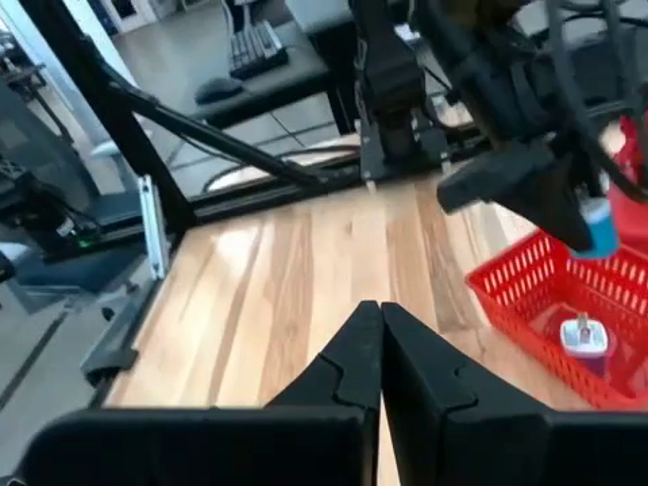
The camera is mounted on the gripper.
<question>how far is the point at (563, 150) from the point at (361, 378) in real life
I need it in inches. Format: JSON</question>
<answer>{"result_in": 10.5}</answer>
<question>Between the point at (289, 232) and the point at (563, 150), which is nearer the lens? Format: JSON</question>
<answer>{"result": "point at (563, 150)"}</answer>
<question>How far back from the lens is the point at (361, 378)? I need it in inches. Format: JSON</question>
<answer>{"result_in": 2.6}</answer>
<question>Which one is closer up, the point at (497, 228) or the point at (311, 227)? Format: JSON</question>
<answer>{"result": "point at (497, 228)"}</answer>
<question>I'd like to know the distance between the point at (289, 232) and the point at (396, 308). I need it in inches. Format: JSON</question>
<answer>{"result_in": 20.3}</answer>
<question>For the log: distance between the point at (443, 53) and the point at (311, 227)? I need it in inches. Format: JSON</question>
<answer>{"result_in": 13.6}</answer>
